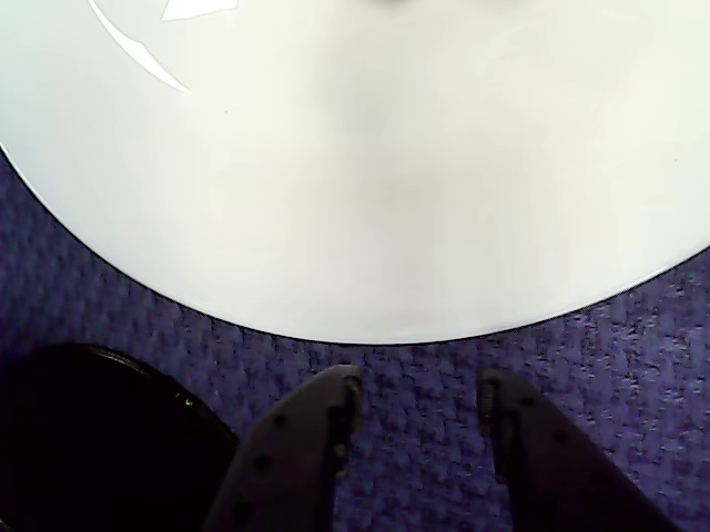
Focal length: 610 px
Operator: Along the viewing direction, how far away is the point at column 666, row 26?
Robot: 10.3 cm
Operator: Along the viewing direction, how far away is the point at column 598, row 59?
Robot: 11.0 cm
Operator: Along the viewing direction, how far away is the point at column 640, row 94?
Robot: 10.8 cm
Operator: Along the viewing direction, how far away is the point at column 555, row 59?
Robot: 11.4 cm
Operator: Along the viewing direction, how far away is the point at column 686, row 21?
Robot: 10.1 cm
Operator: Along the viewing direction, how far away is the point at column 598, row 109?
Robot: 11.3 cm
